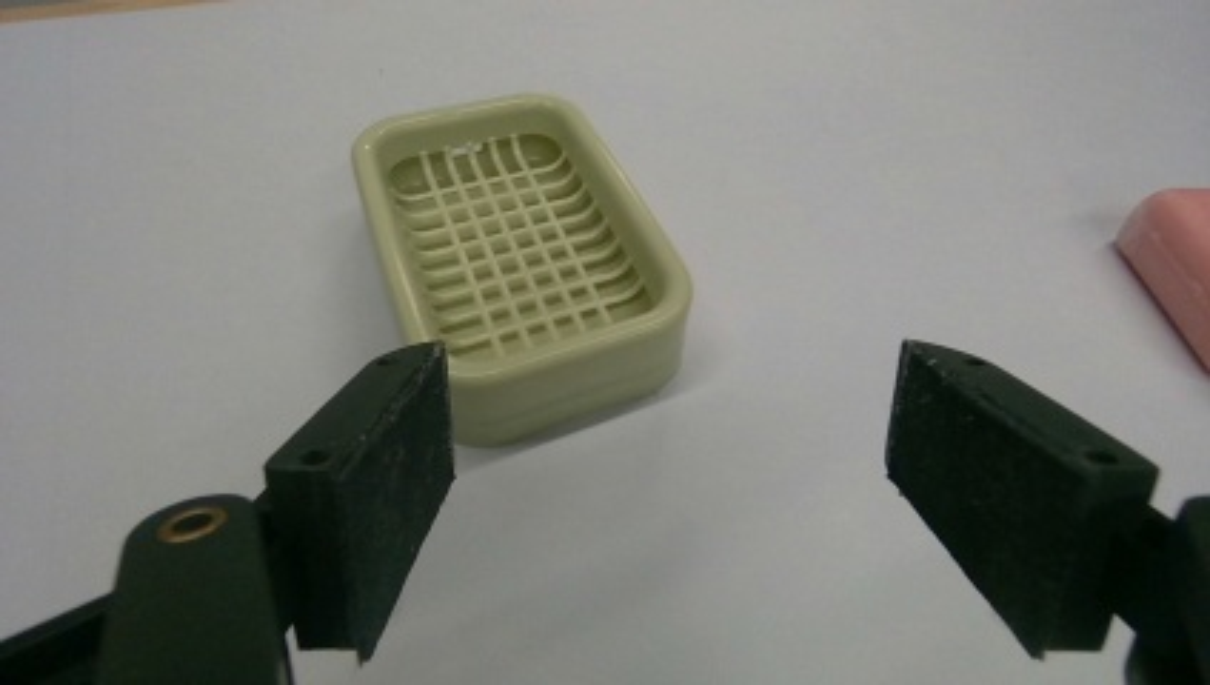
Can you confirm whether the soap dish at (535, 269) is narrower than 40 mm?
no
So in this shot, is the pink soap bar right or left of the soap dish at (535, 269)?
right
